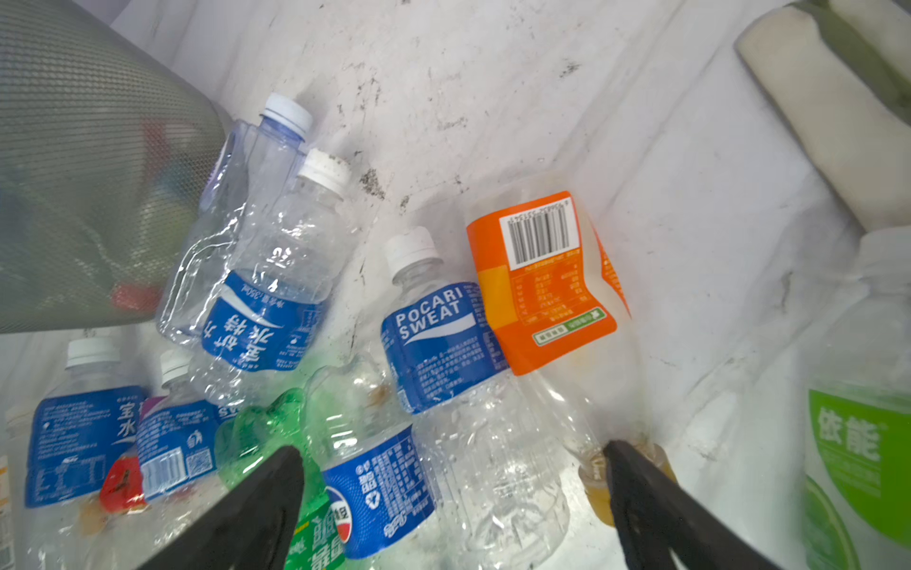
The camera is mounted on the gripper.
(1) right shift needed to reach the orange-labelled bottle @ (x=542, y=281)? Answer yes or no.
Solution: Yes
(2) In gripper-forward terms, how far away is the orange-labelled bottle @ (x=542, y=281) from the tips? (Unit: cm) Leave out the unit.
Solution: 7.8
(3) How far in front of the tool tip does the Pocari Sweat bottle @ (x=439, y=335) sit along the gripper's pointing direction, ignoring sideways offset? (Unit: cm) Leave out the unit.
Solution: 6.2
